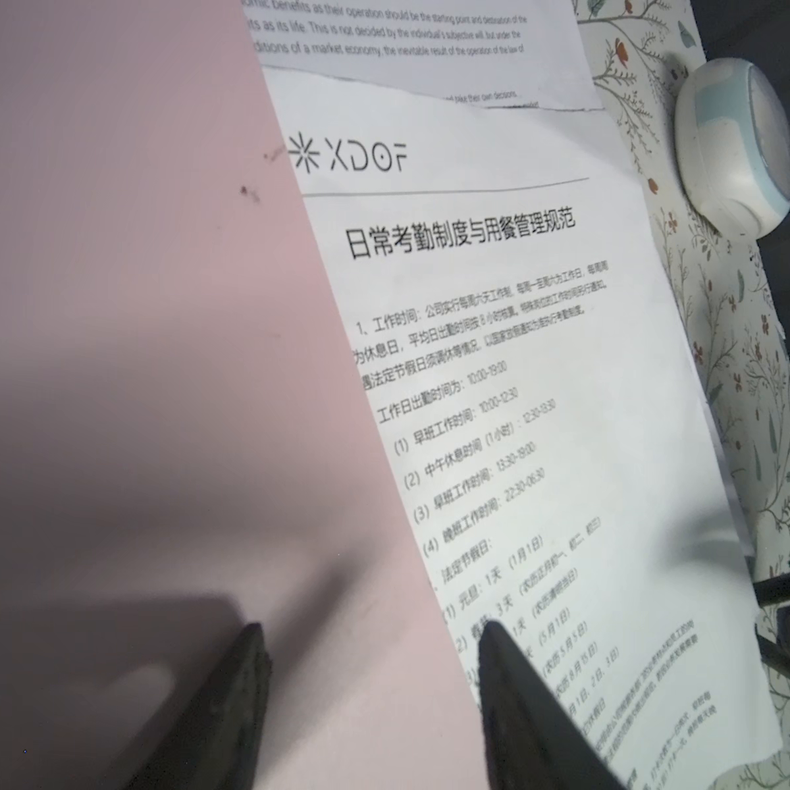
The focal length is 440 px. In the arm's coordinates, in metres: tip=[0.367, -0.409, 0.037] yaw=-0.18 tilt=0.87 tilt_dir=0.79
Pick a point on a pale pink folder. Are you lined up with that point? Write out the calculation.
Pale pink folder: at (64, 465)
Where the gripper would land, going straight down: (331, 634)
Offset right in the image ≈ -0.057 m
Offset up in the image ≈ 0.035 m
Image right, in the arm's axes = (cos(yaw), sin(yaw)) = (cos(-0.18), sin(-0.18)) = (0.984, -0.179)
Image up, in the arm's axes = (-sin(yaw), cos(yaw)) = (0.179, 0.984)
Move = offset right × image right + offset up × image up = -0.057 × (0.984, -0.179) + 0.035 × (0.179, 0.984) = (-0.050, 0.045) m
Goal = tip + move = (0.367, -0.409) + (-0.050, 0.045) = (0.317, -0.364) m
Length of the move = √((-0.050)² + 0.045²) = 0.067 m
Lined up (within 0.02 m)? 0.067 ≥ 0.02, so no
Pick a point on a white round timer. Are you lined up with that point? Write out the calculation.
White round timer: at (736, 160)
Where the gripper would land, going straight down: (331, 634)
Offset right in the image ≈ 0.245 m
Offset up in the image ≈ 0.209 m
Image right, in the arm's axes = (cos(yaw), sin(yaw)) = (cos(-0.18), sin(-0.18)) = (0.984, -0.179)
Image up, in the arm's axes = (-sin(yaw), cos(yaw)) = (0.179, 0.984)
Move = offset right × image right + offset up × image up = 0.245 × (0.984, -0.179) + 0.209 × (0.179, 0.984) = (0.278, 0.162) m
Goal = tip + move = (0.367, -0.409) + (0.278, 0.162) = (0.645, -0.247) m
Length of the move = √(0.278² + 0.162²) = 0.322 m
Lined up (within 0.02 m)? 0.322 ≥ 0.02, so no
